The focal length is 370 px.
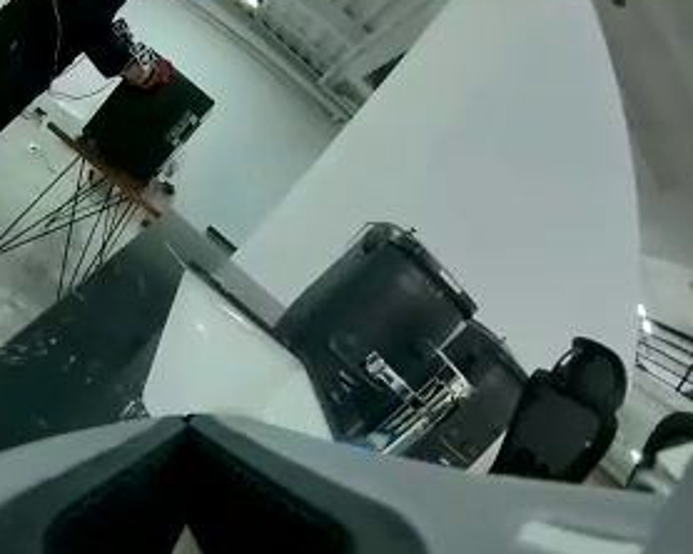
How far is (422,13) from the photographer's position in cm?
250.3

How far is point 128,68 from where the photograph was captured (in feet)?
3.712

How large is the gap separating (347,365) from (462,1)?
5.320 ft

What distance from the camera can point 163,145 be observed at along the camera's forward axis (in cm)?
145.3

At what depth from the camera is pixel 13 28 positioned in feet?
2.550

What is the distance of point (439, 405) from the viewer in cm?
56.0

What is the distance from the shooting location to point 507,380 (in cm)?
221.5

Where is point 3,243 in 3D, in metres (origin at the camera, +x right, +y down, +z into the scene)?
(-1.756, -0.148, 1.404)

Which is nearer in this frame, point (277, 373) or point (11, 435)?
point (11, 435)

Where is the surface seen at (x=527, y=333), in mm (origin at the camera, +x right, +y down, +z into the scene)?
(1229, 378, 2682)

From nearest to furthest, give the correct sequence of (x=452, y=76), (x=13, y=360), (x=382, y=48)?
(x=13, y=360) → (x=452, y=76) → (x=382, y=48)

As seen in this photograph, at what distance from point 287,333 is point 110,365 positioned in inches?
23.00

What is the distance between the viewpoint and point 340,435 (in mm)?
571

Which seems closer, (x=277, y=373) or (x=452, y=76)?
(x=277, y=373)

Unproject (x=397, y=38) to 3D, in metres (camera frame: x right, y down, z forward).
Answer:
(0.543, -1.915, 2.919)

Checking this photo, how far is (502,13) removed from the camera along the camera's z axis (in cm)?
143.6

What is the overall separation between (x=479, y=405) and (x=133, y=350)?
2210 mm

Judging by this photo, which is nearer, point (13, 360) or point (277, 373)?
point (13, 360)

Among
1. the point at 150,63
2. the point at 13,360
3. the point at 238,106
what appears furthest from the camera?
the point at 238,106

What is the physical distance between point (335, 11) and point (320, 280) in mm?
2921

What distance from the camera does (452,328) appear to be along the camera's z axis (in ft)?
6.024

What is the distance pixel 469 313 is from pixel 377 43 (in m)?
2.579

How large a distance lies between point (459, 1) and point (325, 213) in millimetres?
1091
